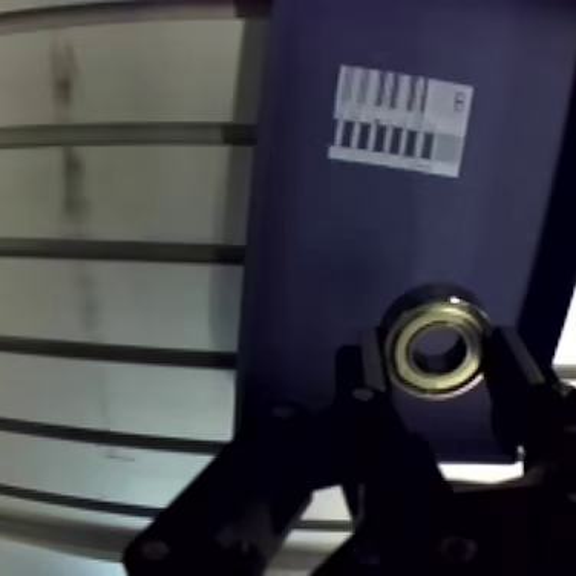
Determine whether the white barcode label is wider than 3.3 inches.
No.
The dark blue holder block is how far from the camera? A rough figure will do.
9 inches.
